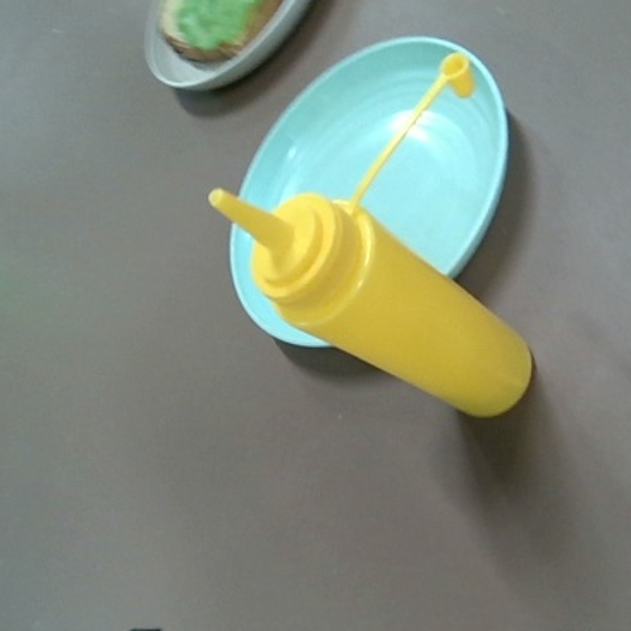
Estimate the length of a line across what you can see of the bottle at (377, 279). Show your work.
Physical span ≈ 4.3 cm
Opposite edges: (328, 341), (405, 246)
Span in the image = √((405 - 328)² + (341 - 246)²) = 122 px
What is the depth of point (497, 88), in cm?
38.2
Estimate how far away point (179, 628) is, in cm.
40.6
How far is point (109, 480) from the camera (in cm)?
48.5
